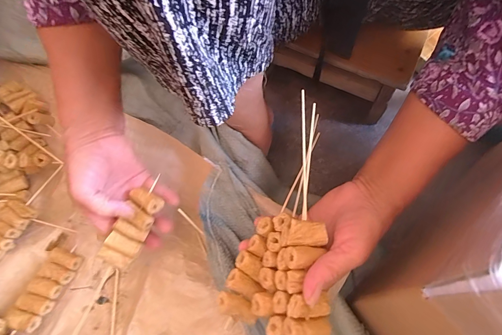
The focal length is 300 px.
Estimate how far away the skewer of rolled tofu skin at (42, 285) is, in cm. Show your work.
Edges: (70, 252), (15, 330)
Actual size: about 12.8 cm
Size in pixels = sqrt((70 - 15)^2 + (330 - 252)^2) = 95 px
Distance from the camera = focal length * actual size / size in pixels = 300 * 12.8 / 95 = 40.4 cm
